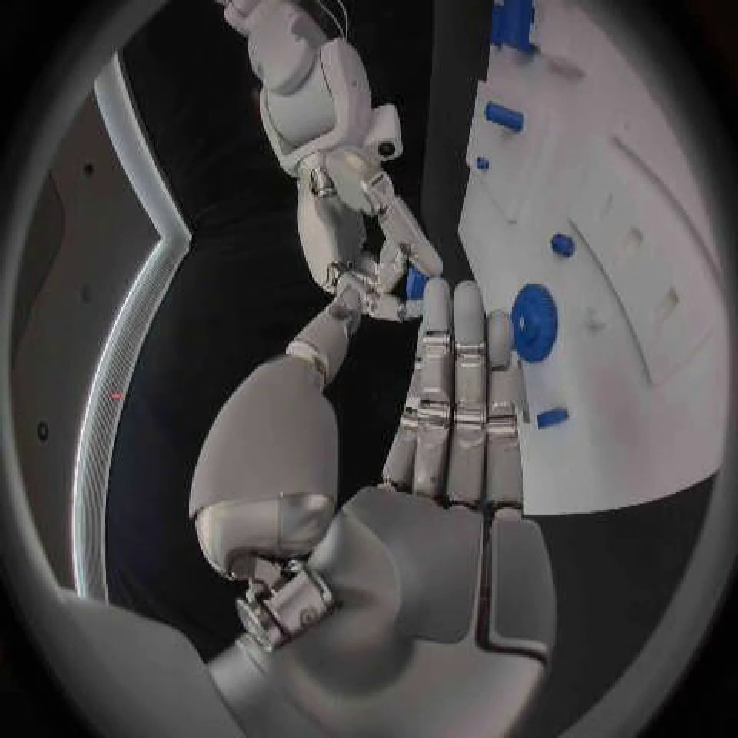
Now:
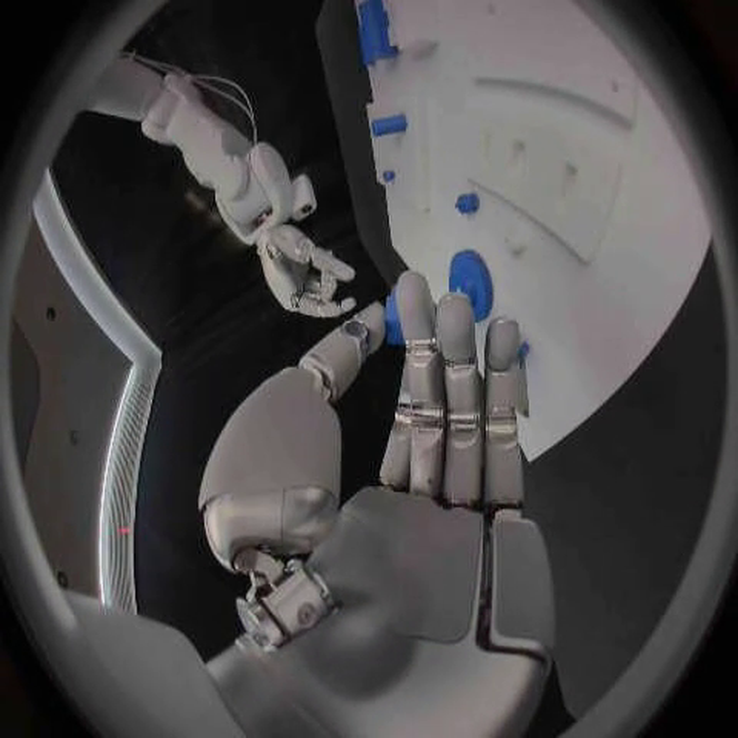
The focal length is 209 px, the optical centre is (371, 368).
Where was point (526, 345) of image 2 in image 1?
[566, 412]
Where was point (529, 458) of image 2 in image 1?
[525, 510]
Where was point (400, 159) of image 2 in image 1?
[500, 154]
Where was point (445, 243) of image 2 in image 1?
[521, 266]
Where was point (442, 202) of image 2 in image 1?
[535, 226]
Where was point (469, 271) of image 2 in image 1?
[538, 309]
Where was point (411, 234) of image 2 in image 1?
[484, 233]
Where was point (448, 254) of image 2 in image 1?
[521, 279]
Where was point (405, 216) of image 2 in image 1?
[484, 211]
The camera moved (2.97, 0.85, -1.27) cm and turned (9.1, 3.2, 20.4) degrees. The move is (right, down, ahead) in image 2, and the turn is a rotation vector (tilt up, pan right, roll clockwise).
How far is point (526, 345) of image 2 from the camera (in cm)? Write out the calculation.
In image 1: (566, 412)
Lens distortion: too large to triangulate
Estimated depth: about 15.0 cm
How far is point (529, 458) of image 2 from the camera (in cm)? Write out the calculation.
In image 1: (525, 510)
Lens distortion: too large to triangulate
Estimated depth: about 18.3 cm
